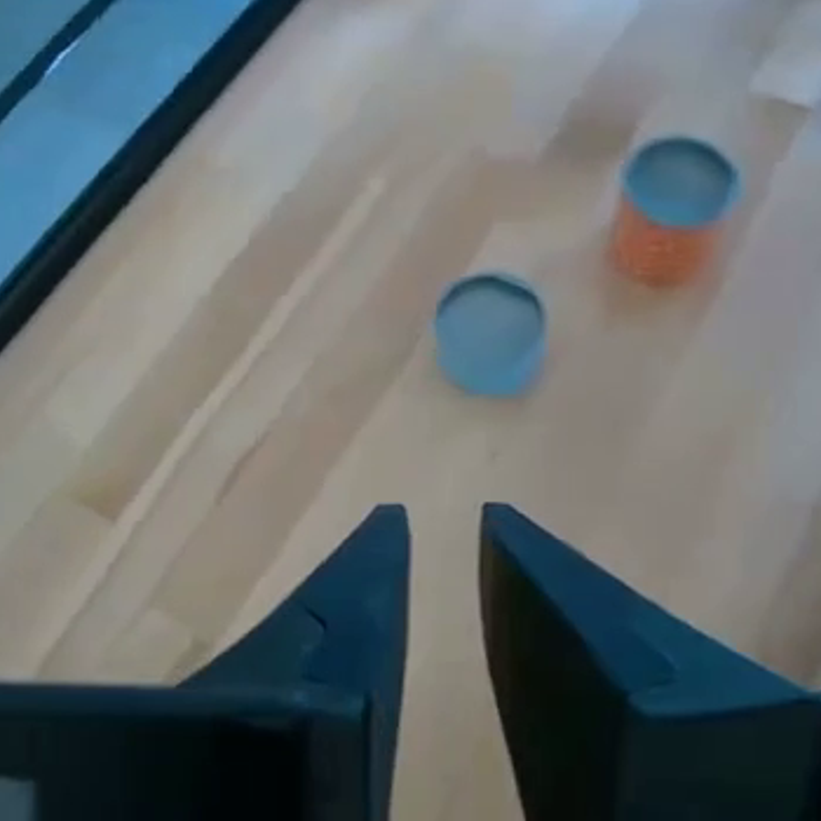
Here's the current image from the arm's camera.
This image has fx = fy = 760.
<question>What's the distance from my viewpoint to the orange-labelled can at (672, 207) (centimeters)?</question>
<answer>Depth: 42.8 centimetres.</answer>
<question>Can you estimate how wide the grey-topped can at (491, 338) actually is (centimeters)?</question>
<answer>6.1 centimetres</answer>
<question>Any idea how far the orange-labelled can at (672, 207) is from the grey-topped can at (491, 338) (centimeters)?</question>
<answer>I get 12.5 centimetres.</answer>
